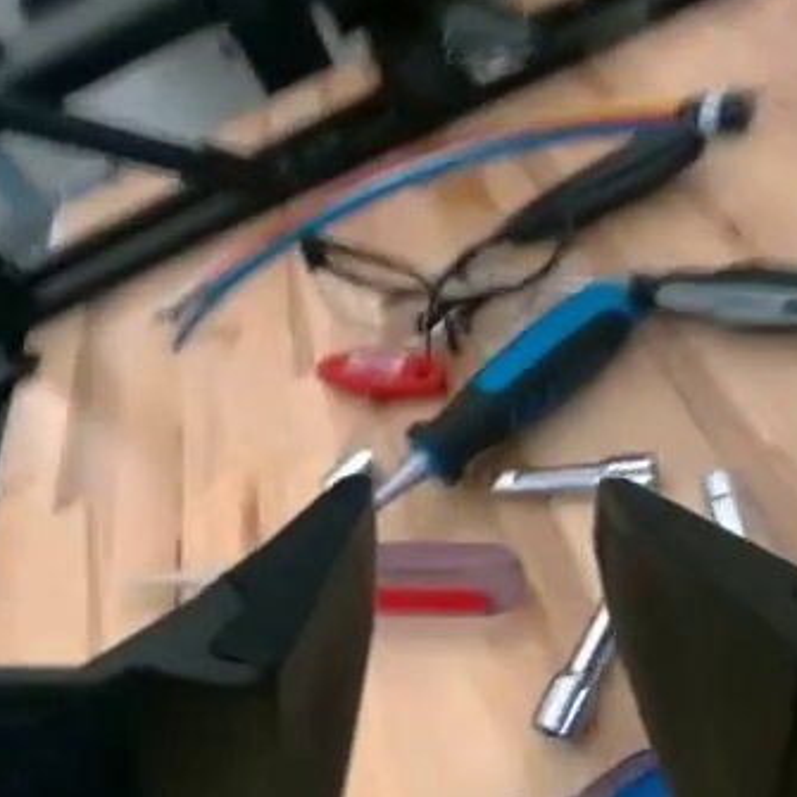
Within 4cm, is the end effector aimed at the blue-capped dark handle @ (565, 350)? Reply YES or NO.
NO
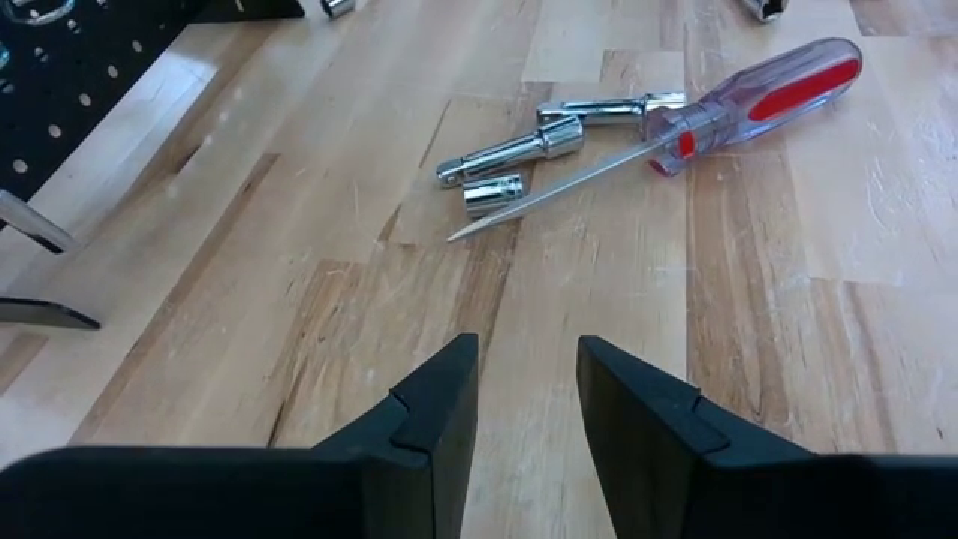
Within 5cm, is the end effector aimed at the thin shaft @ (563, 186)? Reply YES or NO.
YES
